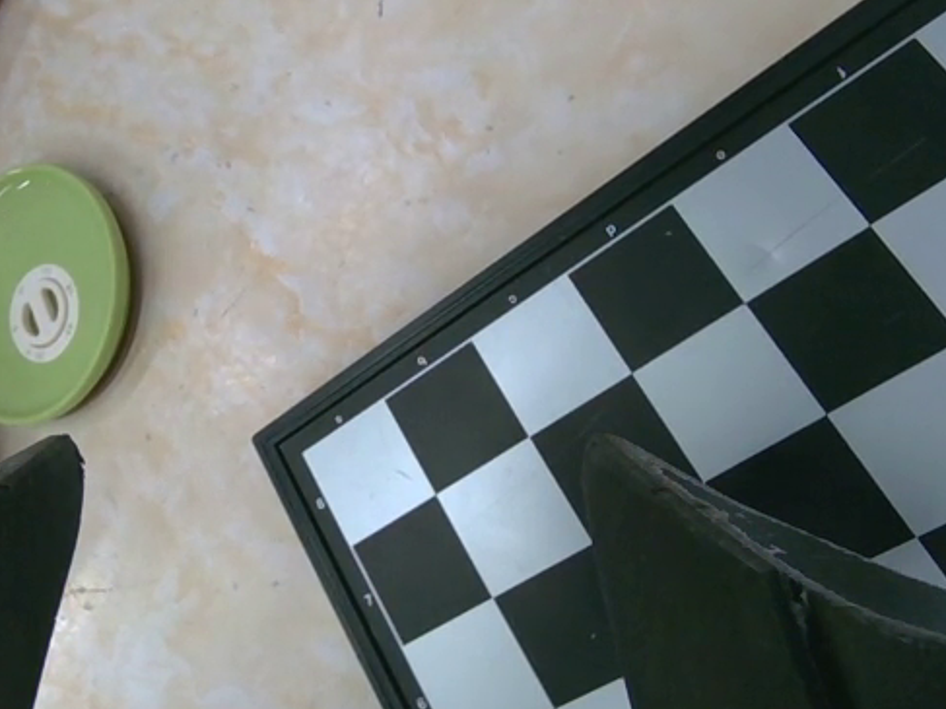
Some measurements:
Prompt: Should a person facing the camera turn left to look at the green round lid?
Response: no

Prompt: Because of the chessboard at (847, 303), which side of the frame is the safe lane, left or right?
Response: left

Prompt: If I tell the robot to shift its gripper rightward in the camera frame, will that help it reach the green round lid?
Response: no

